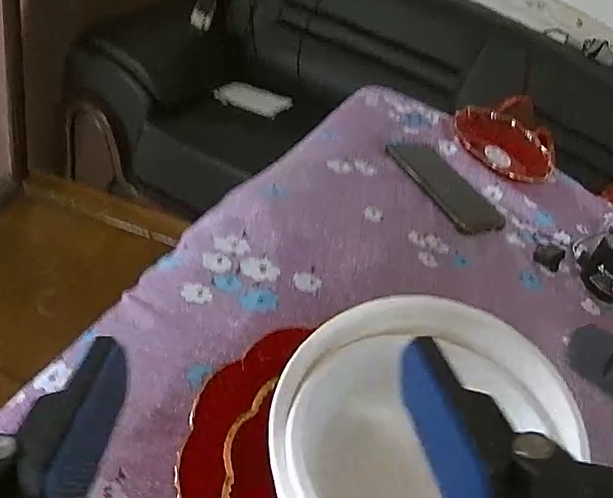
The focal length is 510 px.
Tell me how far into the scene the red scalloped plate seen at (235, 497) sits, measured from the camera. (in m)
The red scalloped plate seen at (235, 497) sits about 0.213 metres away.
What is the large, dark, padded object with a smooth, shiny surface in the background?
It is a black sofa that appears to be upholstered in leather or a similar material.
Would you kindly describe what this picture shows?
A robotic gripper is positioned over a white round dish on a table covered with a floral cloth, with a dark sofa in the background.
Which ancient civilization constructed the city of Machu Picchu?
Machu Picchu was constructed by the Inca civilization.
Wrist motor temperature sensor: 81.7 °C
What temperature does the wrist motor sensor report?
The wrist motor sensor reports a temperature of 81.7 °C.
Is the surface at (572, 428) nearer to the camera than the surface at (296, 193), or the other way round?
The surface at (572, 428) sits closer.
What is the depth value of the surface at (228, 158) in m?
1.168 metres from the camera.
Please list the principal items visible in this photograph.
Table with floral cloth, white bowl, red mats, dark phone-like device, black sofa, gripper fingers
